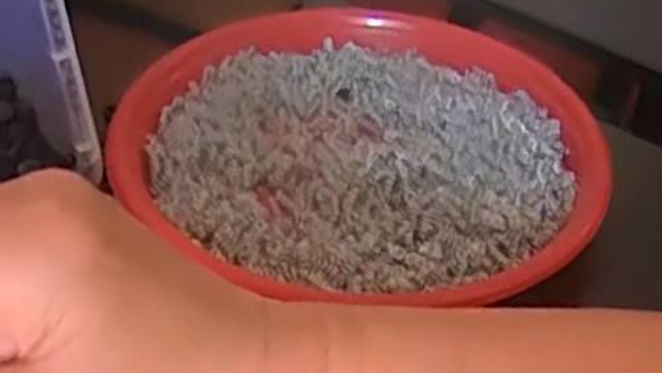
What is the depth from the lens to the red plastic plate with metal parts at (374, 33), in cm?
44.1
